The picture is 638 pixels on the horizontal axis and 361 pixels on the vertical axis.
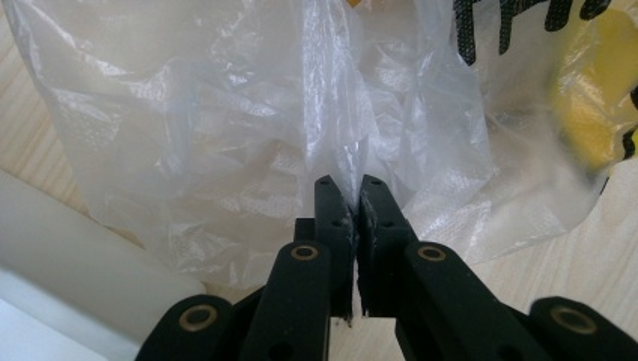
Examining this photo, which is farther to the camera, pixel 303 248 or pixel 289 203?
pixel 289 203

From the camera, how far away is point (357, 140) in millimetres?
98

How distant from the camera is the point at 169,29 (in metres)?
0.146

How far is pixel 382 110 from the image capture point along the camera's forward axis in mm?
121

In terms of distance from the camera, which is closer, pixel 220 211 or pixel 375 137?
pixel 375 137

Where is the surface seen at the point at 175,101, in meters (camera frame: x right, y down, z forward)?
(-0.062, -0.034, 0.140)

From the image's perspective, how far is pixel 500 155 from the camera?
0.427 ft

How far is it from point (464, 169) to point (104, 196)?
0.148 metres

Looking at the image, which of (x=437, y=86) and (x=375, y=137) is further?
(x=437, y=86)

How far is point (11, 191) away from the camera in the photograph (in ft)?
0.468

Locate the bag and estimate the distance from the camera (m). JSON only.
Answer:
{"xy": [249, 136], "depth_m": 0.136}

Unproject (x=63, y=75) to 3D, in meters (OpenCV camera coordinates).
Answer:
(-0.114, -0.047, 0.145)

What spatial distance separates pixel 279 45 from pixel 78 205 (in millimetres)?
118

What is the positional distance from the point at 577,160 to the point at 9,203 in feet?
0.791

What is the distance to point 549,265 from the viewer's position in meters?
0.142

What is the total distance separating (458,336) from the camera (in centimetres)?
4.9

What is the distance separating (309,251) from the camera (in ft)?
0.238

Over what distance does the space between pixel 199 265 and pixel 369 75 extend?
103 mm
